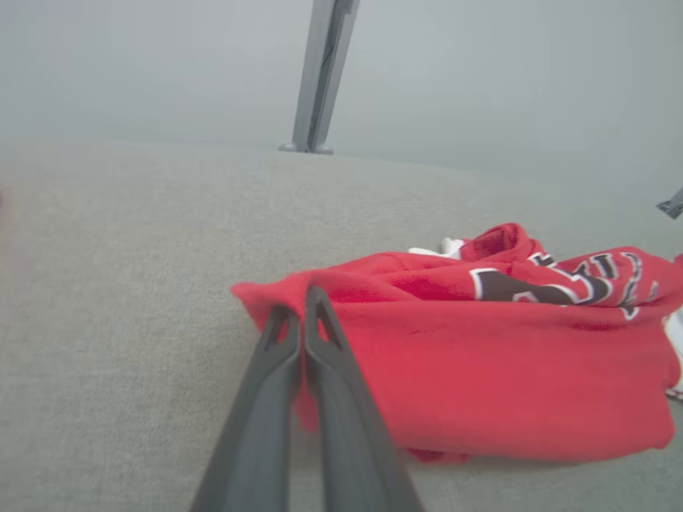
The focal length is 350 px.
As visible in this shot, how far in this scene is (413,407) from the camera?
147mm

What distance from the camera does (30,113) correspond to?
0.561 metres

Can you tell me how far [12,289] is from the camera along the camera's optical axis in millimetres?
197

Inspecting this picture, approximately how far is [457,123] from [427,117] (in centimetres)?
6.8

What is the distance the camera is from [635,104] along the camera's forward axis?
2.574 ft

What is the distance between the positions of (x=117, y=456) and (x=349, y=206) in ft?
0.881

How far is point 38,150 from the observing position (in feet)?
1.051

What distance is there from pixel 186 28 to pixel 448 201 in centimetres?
48.6

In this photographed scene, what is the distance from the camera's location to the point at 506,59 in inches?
26.63

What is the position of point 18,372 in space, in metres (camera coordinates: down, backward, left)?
(0.063, -0.165, 0.173)

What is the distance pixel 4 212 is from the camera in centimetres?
24.3

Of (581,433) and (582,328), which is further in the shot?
(582,328)

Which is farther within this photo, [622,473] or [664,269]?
[664,269]

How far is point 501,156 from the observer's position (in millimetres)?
829

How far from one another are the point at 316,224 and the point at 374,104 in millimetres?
471

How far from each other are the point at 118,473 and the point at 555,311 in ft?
0.756

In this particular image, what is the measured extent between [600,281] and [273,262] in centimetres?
20.6

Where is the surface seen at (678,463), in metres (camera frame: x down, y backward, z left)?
(0.139, -0.233, -0.226)

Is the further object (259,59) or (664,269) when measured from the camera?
(259,59)

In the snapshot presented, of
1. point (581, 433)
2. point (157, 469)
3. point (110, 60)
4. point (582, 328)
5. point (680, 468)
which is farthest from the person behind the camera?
point (110, 60)

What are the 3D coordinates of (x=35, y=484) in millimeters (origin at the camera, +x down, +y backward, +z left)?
(105, -137, 140)

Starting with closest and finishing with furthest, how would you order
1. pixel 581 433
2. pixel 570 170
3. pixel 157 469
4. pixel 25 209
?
1. pixel 157 469
2. pixel 581 433
3. pixel 25 209
4. pixel 570 170

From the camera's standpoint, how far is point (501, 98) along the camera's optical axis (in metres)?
0.730
